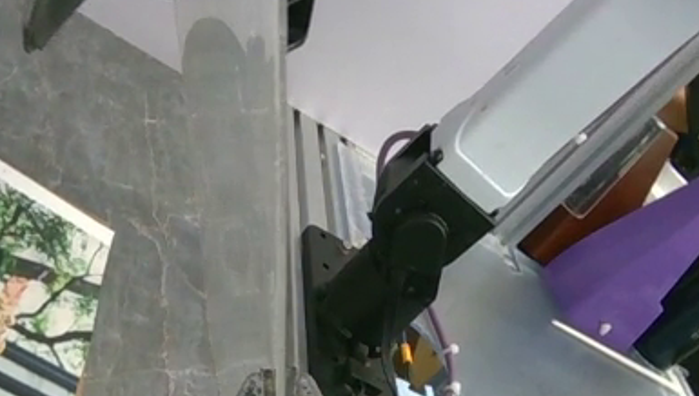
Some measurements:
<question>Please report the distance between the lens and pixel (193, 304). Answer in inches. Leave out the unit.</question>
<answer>19.3</answer>
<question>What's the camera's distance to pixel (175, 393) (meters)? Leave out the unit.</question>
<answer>0.423</answer>
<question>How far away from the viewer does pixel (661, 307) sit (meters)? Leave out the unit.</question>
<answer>0.900</answer>
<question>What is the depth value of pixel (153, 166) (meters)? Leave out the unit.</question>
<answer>0.579</answer>
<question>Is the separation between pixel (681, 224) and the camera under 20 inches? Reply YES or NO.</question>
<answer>NO</answer>
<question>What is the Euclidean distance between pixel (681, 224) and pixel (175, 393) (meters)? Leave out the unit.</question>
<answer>0.588</answer>
